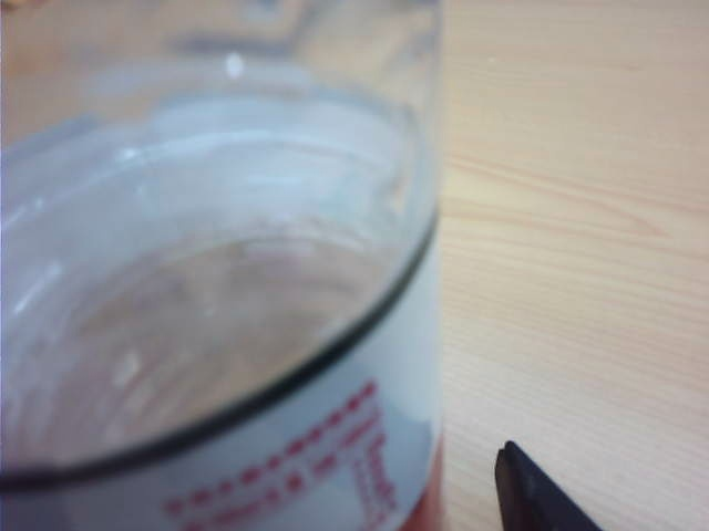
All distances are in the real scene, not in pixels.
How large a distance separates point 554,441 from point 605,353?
4.4cm

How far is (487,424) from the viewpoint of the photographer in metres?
0.17

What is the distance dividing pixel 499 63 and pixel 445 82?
5.1 centimetres

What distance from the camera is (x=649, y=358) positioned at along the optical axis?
183mm

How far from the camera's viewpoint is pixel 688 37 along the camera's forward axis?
40.0 cm

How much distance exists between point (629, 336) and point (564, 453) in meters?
0.06

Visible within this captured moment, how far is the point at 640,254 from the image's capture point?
0.22 m

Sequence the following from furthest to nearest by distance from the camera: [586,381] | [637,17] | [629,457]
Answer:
[637,17], [586,381], [629,457]

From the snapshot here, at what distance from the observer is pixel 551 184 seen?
272 millimetres

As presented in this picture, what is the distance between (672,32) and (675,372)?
0.35 metres

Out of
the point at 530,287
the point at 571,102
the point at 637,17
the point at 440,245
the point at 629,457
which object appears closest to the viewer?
the point at 629,457

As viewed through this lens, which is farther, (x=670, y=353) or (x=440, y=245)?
(x=440, y=245)

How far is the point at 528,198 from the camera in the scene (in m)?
0.26

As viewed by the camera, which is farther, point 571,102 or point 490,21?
point 490,21

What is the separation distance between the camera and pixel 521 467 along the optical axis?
0.09 meters

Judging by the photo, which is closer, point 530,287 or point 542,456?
point 542,456

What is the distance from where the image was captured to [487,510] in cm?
15.1

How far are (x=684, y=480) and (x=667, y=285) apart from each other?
8.6 centimetres

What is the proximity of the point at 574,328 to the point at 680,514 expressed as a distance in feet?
0.24

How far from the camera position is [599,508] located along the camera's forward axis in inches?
5.79

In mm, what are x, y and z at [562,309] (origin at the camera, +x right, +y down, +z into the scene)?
(82, 18, 205)

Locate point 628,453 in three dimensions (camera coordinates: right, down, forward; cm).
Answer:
(8.4, 5.9, 15.9)

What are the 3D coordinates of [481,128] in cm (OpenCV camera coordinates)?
(7.8, -8.8, 32.7)
